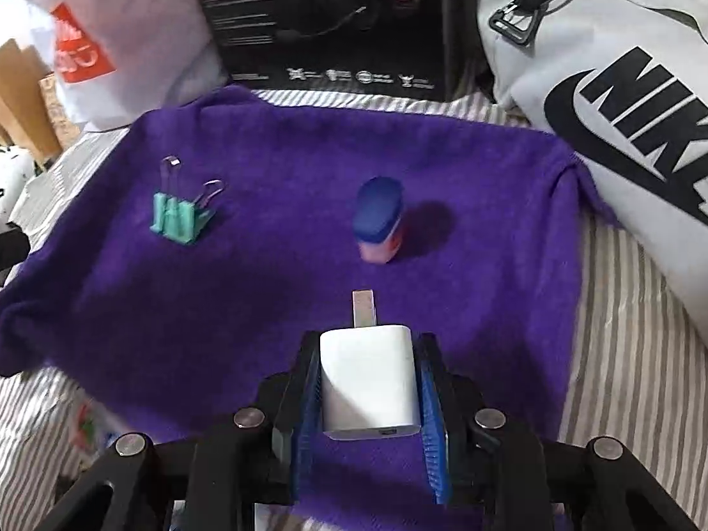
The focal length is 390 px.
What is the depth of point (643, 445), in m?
0.132
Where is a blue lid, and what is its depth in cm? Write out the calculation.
Pixel: (380, 197)
Edges: (357, 206), (400, 214)
Size in the image = √((400 − 357)² + (214 − 206)²) = 44 px
Real size ≈ 2.1 cm
Distance = focal length × real size ÷ size in the image = 390 × 2.1 ÷ 44 = 18.6 cm
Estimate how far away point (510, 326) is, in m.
0.172
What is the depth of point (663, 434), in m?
0.131
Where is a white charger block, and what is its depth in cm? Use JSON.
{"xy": [369, 384], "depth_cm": 9.7}
